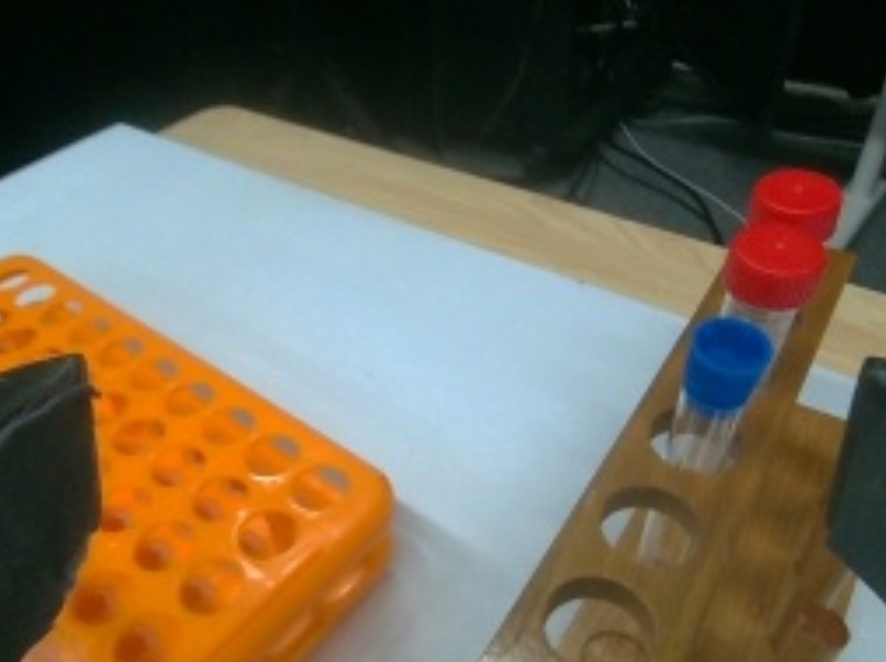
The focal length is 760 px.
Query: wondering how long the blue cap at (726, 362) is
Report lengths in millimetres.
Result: around 20mm
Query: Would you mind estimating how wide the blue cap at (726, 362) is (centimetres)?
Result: around 1.3cm
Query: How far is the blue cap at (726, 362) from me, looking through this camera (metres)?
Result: around 0.157m
